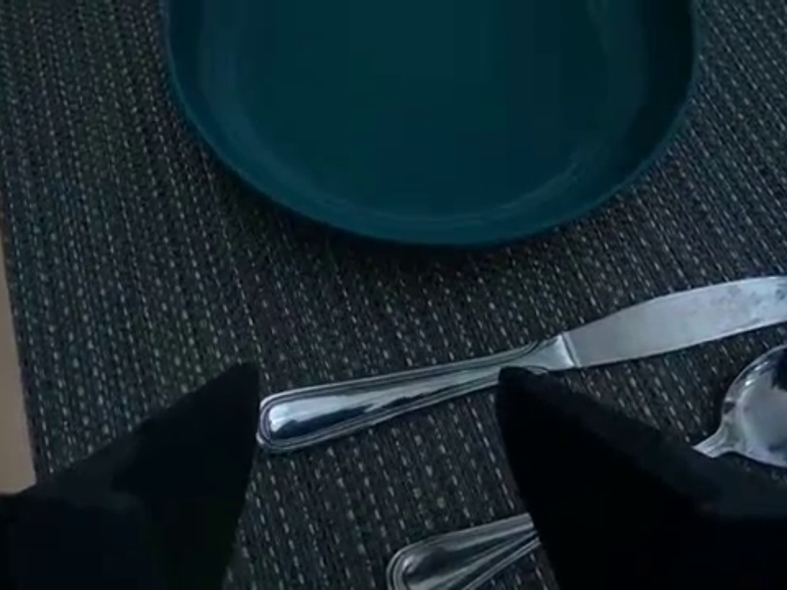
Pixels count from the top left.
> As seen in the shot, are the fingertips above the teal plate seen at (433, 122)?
No.
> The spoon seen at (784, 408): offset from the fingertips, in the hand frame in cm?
To get to the spoon seen at (784, 408): 13.6 cm right, 3.7 cm down and 5.0 cm forward.
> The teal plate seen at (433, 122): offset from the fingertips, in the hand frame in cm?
To get to the teal plate seen at (433, 122): 3.4 cm right, 4.6 cm up and 13.7 cm forward.
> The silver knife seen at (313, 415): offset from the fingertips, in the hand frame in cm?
To get to the silver knife seen at (313, 415): 1.5 cm left, 4.5 cm down and 5.9 cm forward.
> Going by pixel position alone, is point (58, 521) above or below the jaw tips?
In the image, point (58, 521) is below the jaw tips.
